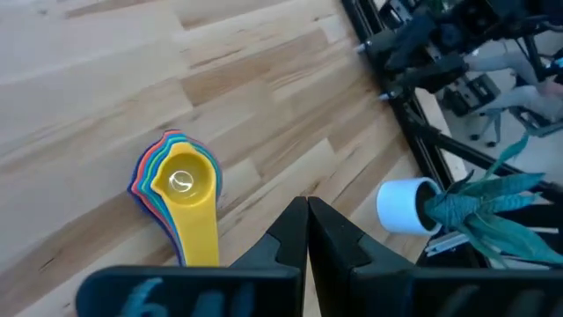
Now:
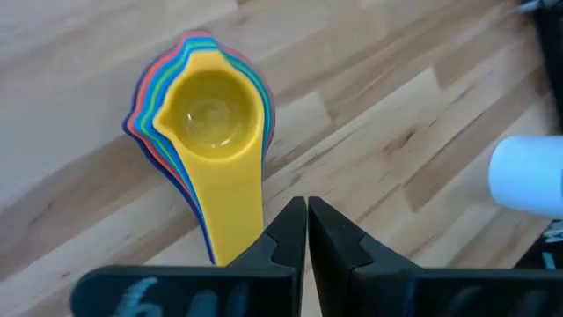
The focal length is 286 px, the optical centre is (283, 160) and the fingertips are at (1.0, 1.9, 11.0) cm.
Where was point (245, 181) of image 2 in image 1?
[207, 219]
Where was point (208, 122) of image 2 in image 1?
[181, 184]
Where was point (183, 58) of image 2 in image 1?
[167, 147]
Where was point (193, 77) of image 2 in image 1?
[173, 158]
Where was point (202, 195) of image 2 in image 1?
[181, 230]
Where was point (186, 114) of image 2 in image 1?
[168, 179]
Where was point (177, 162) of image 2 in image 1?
[164, 209]
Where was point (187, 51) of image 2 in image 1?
[169, 143]
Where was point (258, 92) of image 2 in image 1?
[211, 163]
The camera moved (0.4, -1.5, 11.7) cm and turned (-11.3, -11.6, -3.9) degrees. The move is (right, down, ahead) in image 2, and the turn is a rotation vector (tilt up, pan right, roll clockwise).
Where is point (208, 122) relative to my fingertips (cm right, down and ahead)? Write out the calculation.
Same point in image 1: (181, 184)
Lens distortion: small
Without the rotation = (181, 184) rotated by (11.3, 11.6, 3.9) degrees = (243, 123)
Shift in x = 243 - 208 = 35 px
Pixels from centre = 243 - 283 = -40 px
Depth = (focal length * move right - pixels from centre * move ahead) / shift = (286 * 0.4 - (-40) * 11.7) / 35 = (114.4 - (-468)) / 35 = 582.4 / 35 = 16.6 cm
Right of the camera = (x - centre x) * depth / focal length = (208 - 283) * 16.6 / 286 = -4.4 cm
Down from the camera = (y - centre y) * depth / focal length = (122 - 160) * 16.6 / 286 = -2.2 cm
Offset = (right, down, depth) - fingertips = (-4.4, -2.2, 16.6) - (1.0, 1.9, 11.0) = (-5.4, -4.1, 5.6) cm
Between the fingers? no
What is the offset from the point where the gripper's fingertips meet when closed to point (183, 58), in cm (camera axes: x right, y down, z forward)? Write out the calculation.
Same point in image 1: (167, 147)
Lens distortion: small
Without the rotation = (167, 147) rotated by (11.3, 11.6, 3.9) degrees = (231, 86)
Shift in x = 231 - 183 = 48 px
Pixels from centre = 231 - 283 = -52 px
Depth = (focal length * move right - pixels from centre * move ahead) / shift = (286 * 0.4 - (-52) * 11.7) / 48 = (114.4 - (-608.4)) / 48 = 722.8 / 48 = 15.1 cm
Right of the camera = (x - centre x) * depth / focal length = (183 - 283) * 15.1 / 286 = -5.3 cm
Down from the camera = (y - centre y) * depth / focal length = (58 - 160) * 15.1 / 286 = -5.4 cm
Offset = (right, down, depth) - fingertips = (-5.3, -5.4, 15.1) - (1.0, 1.9, 11.0) = (-6.3, -7.3, 4.1) cm
Between the fingers? no
